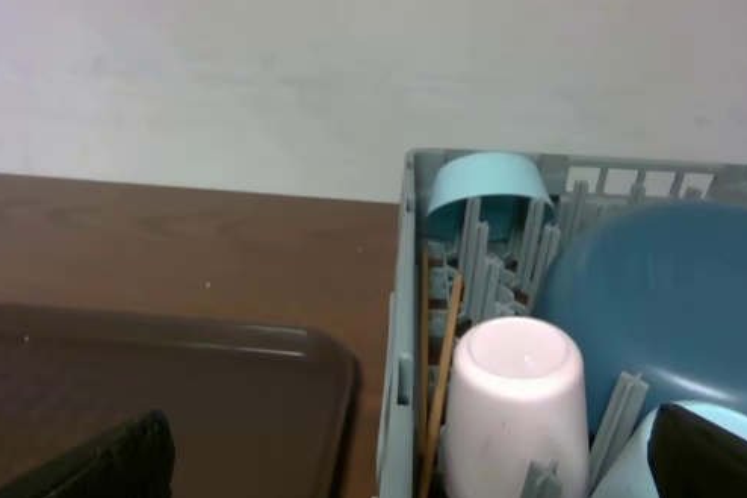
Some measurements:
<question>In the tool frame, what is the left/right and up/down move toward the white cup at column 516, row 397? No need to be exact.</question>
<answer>2 in right, then 2 in down</answer>
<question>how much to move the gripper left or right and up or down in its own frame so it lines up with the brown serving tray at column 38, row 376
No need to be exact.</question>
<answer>10 in left, then 5 in down</answer>
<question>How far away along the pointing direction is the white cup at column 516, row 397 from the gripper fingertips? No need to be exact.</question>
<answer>about 3 in</answer>
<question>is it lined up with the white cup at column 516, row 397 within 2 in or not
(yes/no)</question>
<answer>no</answer>
